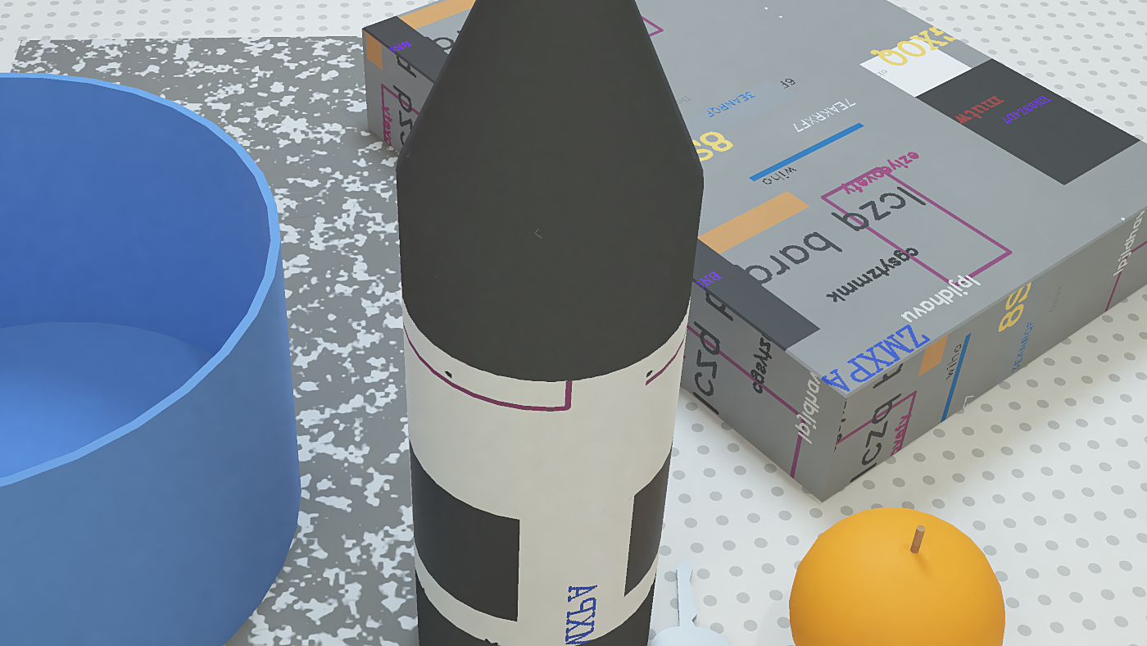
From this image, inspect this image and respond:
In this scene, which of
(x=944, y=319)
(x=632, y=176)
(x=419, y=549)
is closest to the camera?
(x=632, y=176)

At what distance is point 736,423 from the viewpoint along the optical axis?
1.834ft

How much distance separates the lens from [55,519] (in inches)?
15.54

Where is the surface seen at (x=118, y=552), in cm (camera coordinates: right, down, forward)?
(-12.7, 6.4, 41.7)

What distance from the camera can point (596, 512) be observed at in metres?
0.401

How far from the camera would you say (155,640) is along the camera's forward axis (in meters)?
0.451

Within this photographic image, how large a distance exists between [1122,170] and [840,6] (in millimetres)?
158

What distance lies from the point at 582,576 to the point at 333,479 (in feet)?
0.490

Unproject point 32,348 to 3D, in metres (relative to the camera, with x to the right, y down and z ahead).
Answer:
(-0.209, 0.010, 0.575)

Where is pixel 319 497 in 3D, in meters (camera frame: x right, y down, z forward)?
(-0.090, 0.062, 0.530)

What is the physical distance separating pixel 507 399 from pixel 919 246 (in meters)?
0.248

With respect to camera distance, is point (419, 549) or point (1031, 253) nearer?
point (419, 549)

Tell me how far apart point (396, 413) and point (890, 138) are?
232 millimetres

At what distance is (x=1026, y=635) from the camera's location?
499 mm

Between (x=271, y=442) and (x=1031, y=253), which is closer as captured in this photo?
(x=271, y=442)

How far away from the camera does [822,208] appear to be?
1.896 feet

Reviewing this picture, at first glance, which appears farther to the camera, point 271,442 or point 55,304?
point 55,304

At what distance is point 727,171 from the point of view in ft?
1.947

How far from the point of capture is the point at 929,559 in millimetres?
443

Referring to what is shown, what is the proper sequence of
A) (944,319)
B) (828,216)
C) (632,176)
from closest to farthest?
(632,176)
(944,319)
(828,216)

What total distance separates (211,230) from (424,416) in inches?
6.75

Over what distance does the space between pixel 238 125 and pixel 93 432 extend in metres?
0.204

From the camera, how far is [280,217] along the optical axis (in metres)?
0.648
